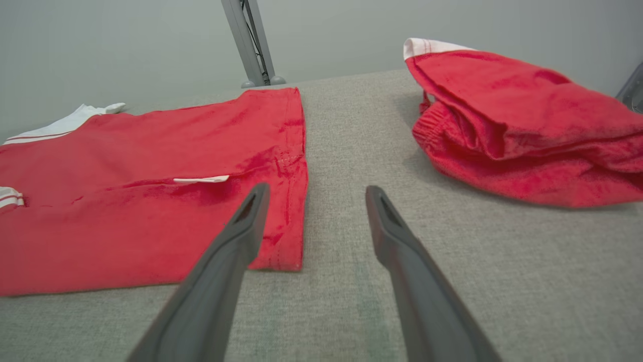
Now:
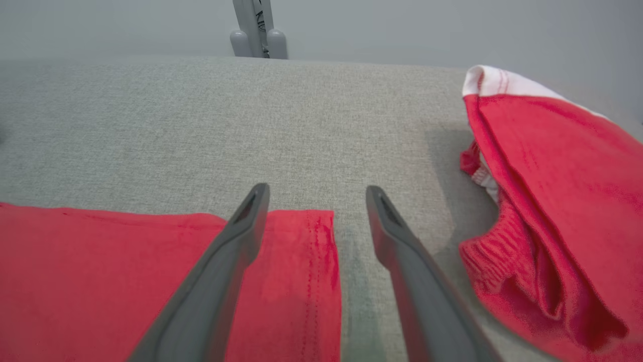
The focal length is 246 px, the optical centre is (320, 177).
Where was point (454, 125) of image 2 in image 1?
[415, 93]
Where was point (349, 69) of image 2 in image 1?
[335, 78]
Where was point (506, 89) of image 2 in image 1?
[431, 50]
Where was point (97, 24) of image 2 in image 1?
[135, 93]
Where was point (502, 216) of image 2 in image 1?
[433, 106]
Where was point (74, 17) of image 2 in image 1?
[117, 90]
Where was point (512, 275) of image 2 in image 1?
[446, 135]
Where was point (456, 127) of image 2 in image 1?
[416, 94]
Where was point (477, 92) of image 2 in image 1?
[412, 55]
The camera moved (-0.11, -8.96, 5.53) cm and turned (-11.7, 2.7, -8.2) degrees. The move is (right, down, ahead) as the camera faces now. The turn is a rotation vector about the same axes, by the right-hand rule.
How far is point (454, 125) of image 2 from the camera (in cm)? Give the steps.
In image 1: (415, 93)
Lens distortion: small
Corrected for the turn = (415, 93) rotated by (11.7, -2.7, 8.2) degrees = (425, 50)
Shift in y = 50 - 125 = -75 px
Pixels from centre = 50 - 177 = -127 px
Depth = (focal length * move down - pixels from centre * move ahead) / shift = (246 * (-8.96) - (-127) * 5.53) / (-75) = (-2204.16 - (-702.31)) / (-75) = -1501.85 / (-75) = 20.0 cm
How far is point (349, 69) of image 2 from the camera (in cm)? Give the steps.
In image 1: (335, 78)
Lens distortion: small
Corrected for the turn = (335, 78) rotated by (11.7, -2.7, 8.2) degrees = (344, 17)
Shift in y = 17 - 69 = -52 px
Pixels from centre = 17 - 177 = -160 px
Depth = (focal length * move down - pixels from centre * move ahead) / shift = (246 * (-8.96) - (-160) * 5.53) / (-52) = (-2204.16 - (-884.8)) / (-52) = -1319.36 / (-52) = 25.4 cm
